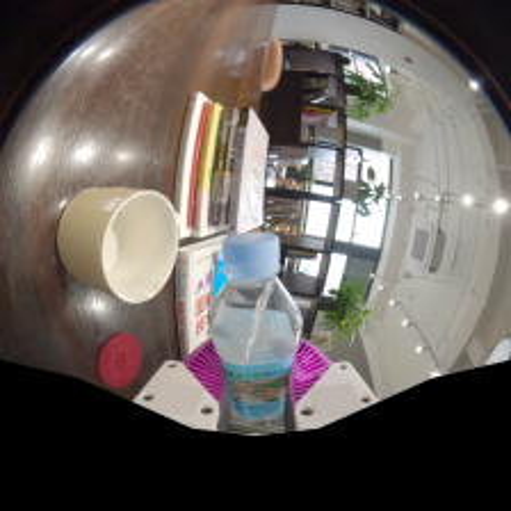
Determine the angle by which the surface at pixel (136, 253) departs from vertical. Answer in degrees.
5
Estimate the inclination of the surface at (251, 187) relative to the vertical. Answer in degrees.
88
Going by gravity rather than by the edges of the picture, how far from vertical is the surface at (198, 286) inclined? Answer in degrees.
90
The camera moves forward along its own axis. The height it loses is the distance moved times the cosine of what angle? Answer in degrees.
78
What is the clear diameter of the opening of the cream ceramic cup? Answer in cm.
7.6
